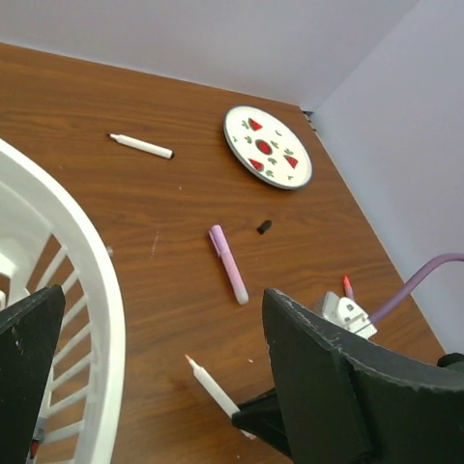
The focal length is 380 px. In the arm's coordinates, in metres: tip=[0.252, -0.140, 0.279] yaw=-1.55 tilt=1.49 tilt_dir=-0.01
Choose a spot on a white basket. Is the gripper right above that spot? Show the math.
White basket: pixel (24, 217)
Going straight down, the gripper lands at: (68, 394)
Offset right in the picture ≈ -0.062 m
Offset up in the picture ≈ 0.126 m
Picture right, in the arm's axes = (cos(yaw), sin(yaw)) = (cos(-1.55), sin(-1.55)) = (0.021, -1.000)
Picture up, in the arm's axes = (-sin(yaw), cos(yaw)) = (1.000, 0.021)
Move = offset right × picture right + offset up × picture up = -0.062 × (0.021, -1.000) + 0.126 × (1.000, 0.021) = (0.125, 0.065) m
Goal = tip + move = (0.252, -0.140) + (0.125, 0.065) = (0.377, -0.075) m
Length of the move = √(0.125² + 0.065²) = 0.141 m
Lined up (within 0.02 m)? 0.141 ≥ 0.02, so no
